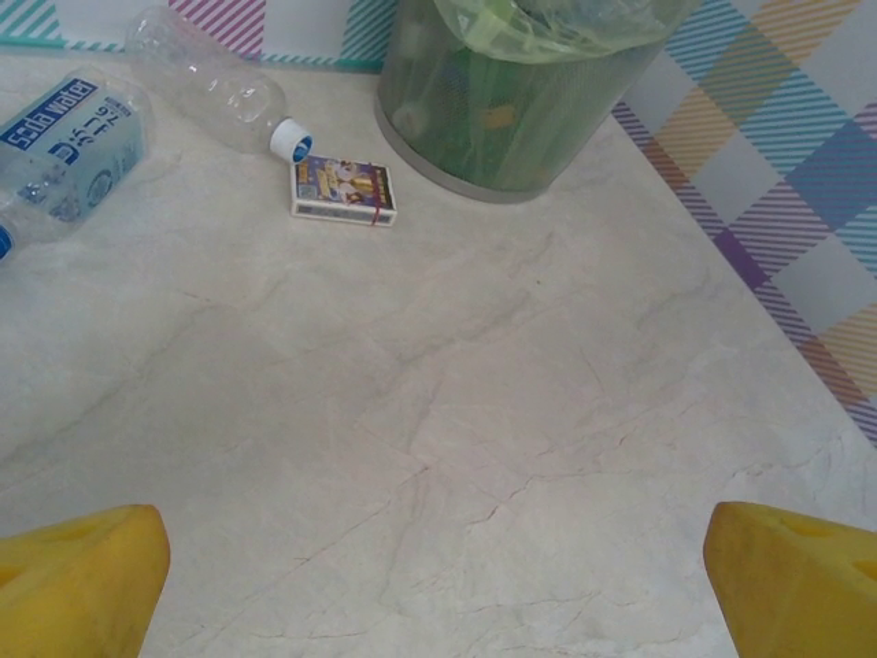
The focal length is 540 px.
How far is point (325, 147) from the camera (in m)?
0.500
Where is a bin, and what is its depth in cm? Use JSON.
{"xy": [528, 103], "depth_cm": 44.0}
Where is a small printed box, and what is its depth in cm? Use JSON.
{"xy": [343, 189], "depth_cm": 45.1}
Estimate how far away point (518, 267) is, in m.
0.504
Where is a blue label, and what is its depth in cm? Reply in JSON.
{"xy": [62, 151], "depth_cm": 32.8}
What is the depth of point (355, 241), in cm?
45.0
